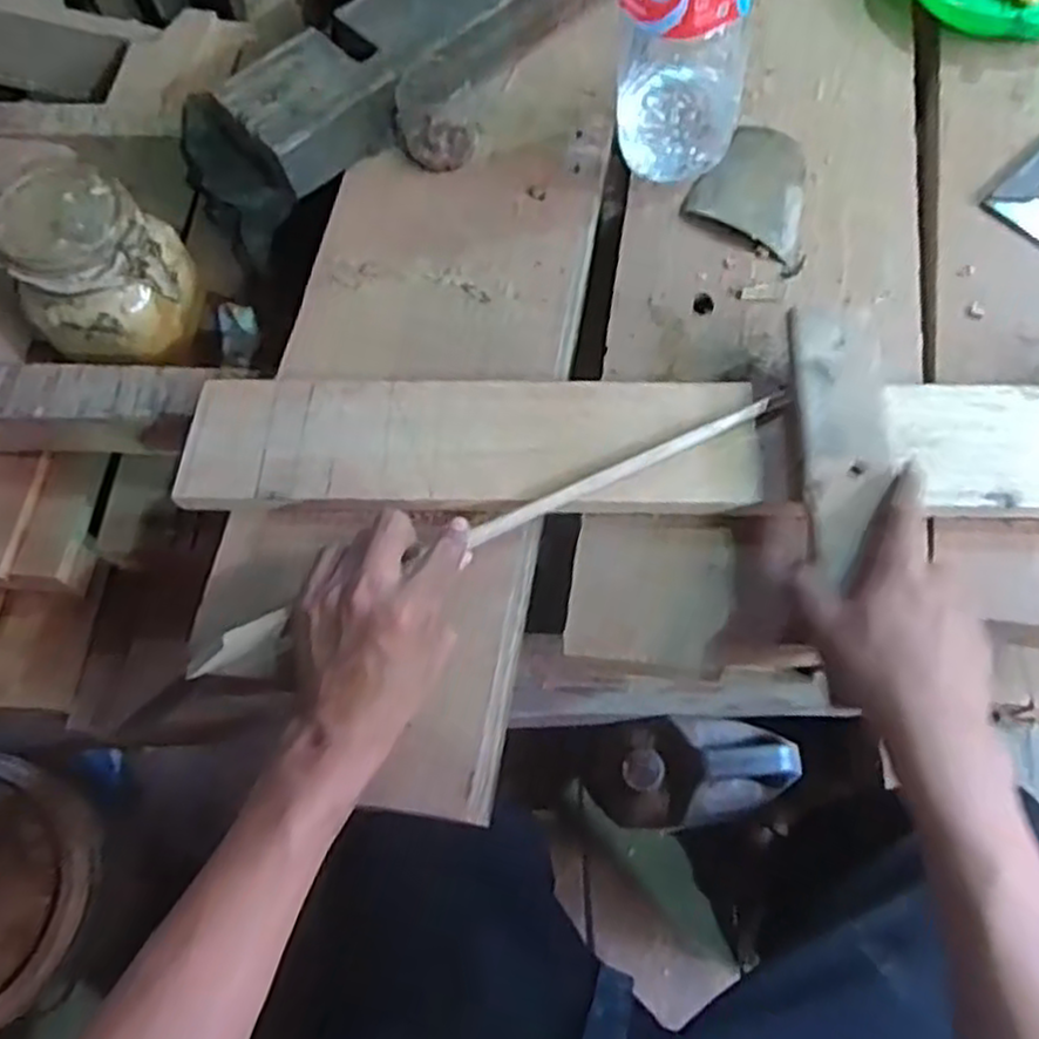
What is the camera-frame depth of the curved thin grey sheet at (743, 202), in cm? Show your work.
Edge pixels: (688, 191), (802, 264)
True size across the view ≈ 10.0 cm
Size in pixels = √((802 − 688)² + (264 − 191)²) = 135 px
Focal length ≈ 850 px
Distance = focal length × true size / size in pixels = 850 × 10.0 / 135 = 63.0 cm
